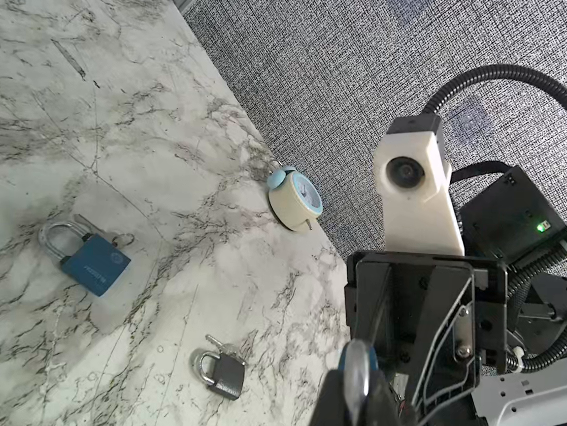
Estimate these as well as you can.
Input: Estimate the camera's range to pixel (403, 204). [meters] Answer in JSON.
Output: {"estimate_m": 0.195}
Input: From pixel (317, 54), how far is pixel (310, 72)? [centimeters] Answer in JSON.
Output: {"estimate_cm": 3.5}
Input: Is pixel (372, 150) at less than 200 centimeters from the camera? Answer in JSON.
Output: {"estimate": true}
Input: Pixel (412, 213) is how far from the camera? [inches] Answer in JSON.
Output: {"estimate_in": 7.7}
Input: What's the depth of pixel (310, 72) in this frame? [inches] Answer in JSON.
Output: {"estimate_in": 26.1}
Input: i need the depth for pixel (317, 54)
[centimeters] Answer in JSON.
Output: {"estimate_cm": 64.8}
